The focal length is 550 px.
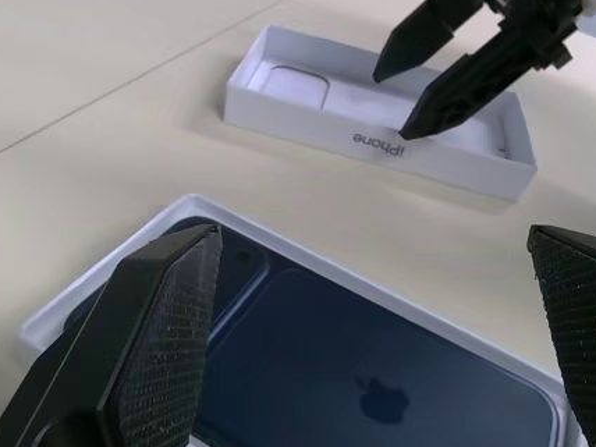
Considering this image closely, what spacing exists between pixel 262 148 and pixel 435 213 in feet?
0.35

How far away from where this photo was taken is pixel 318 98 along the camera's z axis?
364mm

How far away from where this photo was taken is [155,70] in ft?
1.17

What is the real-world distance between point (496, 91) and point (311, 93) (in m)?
0.13

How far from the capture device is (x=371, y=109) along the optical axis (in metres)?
0.37

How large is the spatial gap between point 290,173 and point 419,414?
159 mm

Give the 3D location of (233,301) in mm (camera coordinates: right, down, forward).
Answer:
(-24, 29, 205)

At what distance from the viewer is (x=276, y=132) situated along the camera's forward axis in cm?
32.5

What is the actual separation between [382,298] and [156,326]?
0.16 metres

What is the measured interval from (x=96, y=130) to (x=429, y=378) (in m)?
0.22

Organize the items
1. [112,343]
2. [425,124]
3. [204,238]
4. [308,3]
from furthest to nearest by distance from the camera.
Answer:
1. [308,3]
2. [425,124]
3. [204,238]
4. [112,343]

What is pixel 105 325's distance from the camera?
0.07m

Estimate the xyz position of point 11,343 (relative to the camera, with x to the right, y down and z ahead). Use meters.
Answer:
(-0.102, 0.043, 0.201)

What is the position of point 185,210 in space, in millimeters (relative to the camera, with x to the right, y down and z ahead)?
(-49, -6, 241)

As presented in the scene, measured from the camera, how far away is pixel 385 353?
20.3 cm

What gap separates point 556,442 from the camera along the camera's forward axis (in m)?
0.19

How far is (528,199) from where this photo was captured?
331mm

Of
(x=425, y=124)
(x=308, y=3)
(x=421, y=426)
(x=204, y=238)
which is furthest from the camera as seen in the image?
(x=308, y=3)

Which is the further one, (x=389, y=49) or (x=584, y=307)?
(x=389, y=49)

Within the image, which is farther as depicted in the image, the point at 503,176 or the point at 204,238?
the point at 503,176

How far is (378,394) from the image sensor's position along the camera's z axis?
0.19 meters

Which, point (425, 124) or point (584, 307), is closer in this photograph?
point (584, 307)
